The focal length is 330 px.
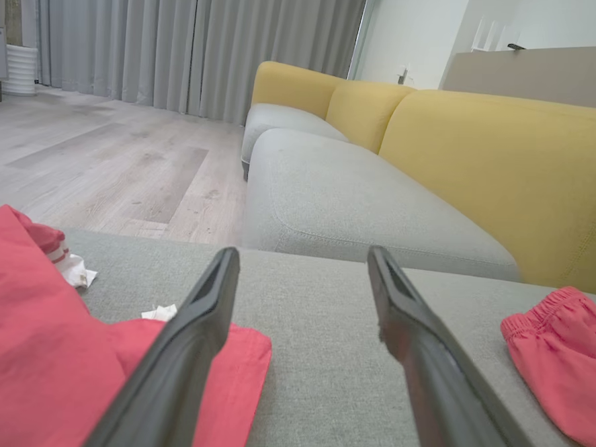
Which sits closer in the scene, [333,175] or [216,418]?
[216,418]

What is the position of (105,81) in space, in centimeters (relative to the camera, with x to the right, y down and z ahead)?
(-187.0, -138.3, 318.9)

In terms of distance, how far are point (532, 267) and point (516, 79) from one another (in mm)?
924

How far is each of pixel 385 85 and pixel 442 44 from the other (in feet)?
1.257

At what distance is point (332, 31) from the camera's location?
328.9cm

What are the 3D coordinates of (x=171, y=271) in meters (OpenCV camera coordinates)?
(-0.120, 0.046, 0.311)

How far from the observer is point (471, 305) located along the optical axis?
1.192ft

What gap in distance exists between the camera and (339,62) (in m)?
3.410

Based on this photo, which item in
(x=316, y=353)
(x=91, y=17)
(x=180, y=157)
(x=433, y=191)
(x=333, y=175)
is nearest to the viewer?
(x=316, y=353)

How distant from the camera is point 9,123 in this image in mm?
1811

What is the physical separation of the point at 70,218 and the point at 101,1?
292.5cm

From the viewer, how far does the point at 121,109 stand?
9.302 ft

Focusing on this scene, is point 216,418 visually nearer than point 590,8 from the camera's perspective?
Yes

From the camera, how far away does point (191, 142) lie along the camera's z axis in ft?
7.705

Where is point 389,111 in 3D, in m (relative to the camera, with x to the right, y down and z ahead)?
(0.447, -0.548, 1.605)

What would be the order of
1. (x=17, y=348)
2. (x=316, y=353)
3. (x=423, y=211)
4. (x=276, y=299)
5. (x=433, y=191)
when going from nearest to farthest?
(x=17, y=348)
(x=316, y=353)
(x=276, y=299)
(x=423, y=211)
(x=433, y=191)

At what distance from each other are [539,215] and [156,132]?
239.6 cm

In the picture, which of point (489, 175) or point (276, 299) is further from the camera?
point (489, 175)

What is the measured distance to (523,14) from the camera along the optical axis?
159.2 cm

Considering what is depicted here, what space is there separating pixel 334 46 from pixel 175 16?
5.076ft

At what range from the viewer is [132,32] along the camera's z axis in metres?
3.058

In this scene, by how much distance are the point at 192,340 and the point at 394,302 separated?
0.048 metres

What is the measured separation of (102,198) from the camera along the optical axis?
124.3cm
